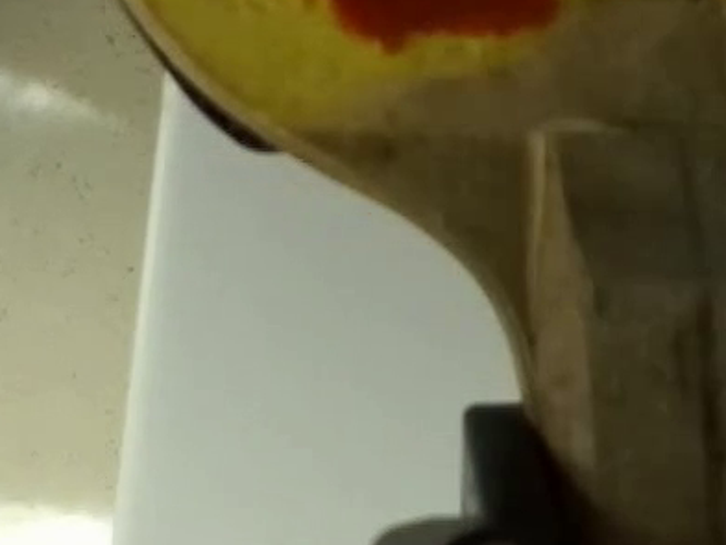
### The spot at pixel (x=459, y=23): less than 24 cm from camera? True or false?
True.

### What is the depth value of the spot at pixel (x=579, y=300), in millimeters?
Approx. 142 mm.

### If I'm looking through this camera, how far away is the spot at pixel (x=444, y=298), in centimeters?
Approx. 22.7 cm.

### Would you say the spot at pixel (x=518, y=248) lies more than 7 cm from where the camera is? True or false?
True.

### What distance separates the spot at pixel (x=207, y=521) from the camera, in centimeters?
Approx. 22.7 cm.

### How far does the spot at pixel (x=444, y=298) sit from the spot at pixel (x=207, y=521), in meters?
Approx. 0.055 m.

